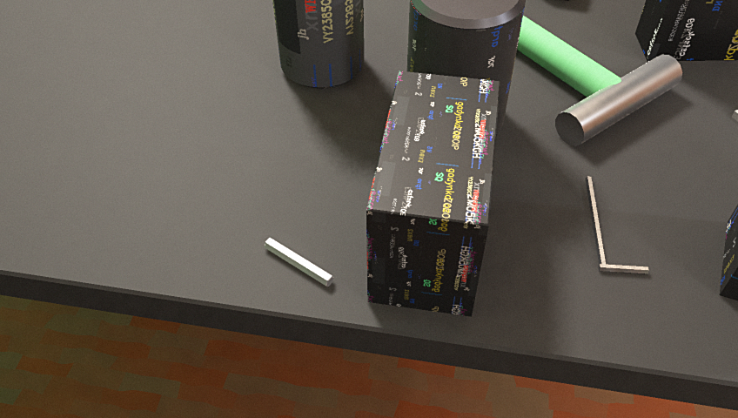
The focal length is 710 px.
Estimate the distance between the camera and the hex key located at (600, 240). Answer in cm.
45.3
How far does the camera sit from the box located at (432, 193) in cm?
37.1
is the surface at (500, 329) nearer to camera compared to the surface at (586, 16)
Yes.
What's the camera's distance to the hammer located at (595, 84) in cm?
53.0
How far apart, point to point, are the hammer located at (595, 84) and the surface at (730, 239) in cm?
15.2
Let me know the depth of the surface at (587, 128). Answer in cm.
49.9
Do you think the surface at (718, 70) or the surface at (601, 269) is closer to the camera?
surface at (601, 269)
